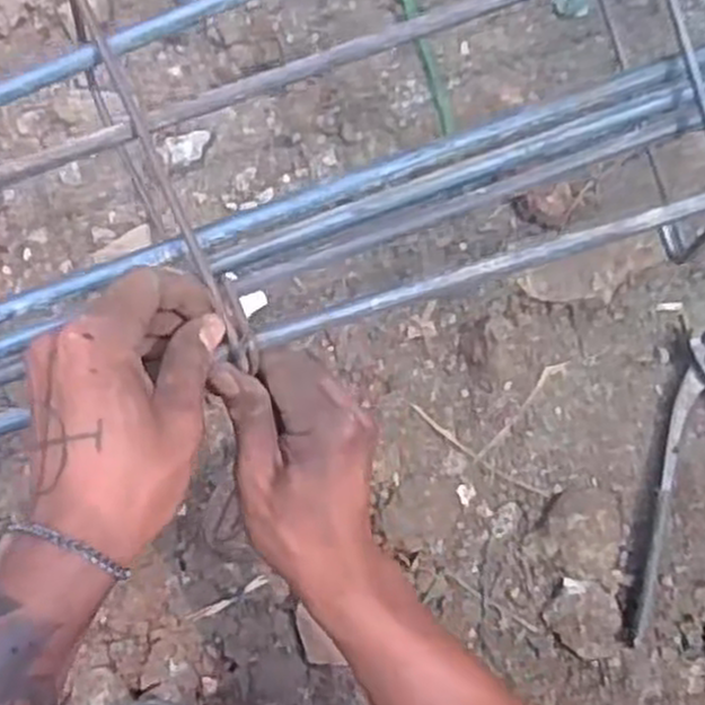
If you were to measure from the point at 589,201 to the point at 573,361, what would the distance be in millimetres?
109

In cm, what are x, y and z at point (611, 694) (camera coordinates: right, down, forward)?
(17.7, 23.4, 58.0)

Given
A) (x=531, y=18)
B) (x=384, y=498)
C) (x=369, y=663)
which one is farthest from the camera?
(x=531, y=18)

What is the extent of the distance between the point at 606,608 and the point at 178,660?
0.974ft

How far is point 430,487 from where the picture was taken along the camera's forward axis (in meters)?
0.601

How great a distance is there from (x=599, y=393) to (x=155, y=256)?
34.2cm

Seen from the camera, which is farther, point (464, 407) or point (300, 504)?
point (464, 407)

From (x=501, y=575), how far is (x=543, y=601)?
0.109 feet

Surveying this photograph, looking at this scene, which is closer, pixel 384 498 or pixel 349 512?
pixel 349 512

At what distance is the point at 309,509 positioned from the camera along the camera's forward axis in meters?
0.387

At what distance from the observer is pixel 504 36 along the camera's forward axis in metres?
0.675

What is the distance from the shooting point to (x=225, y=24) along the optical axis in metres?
0.659

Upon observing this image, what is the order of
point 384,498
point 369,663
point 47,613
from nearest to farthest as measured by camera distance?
point 47,613 < point 369,663 < point 384,498

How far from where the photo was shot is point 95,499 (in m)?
0.313

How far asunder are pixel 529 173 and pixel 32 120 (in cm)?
41.1

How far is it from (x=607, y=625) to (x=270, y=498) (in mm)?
306

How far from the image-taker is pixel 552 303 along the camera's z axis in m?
0.624

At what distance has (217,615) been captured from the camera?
0.599 metres

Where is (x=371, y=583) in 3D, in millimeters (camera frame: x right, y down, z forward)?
(9, 108, 396)

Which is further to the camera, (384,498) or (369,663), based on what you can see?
(384,498)

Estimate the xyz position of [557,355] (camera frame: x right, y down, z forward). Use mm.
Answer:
(138, 6, 613)

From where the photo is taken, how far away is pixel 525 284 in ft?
2.060

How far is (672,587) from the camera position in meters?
0.593
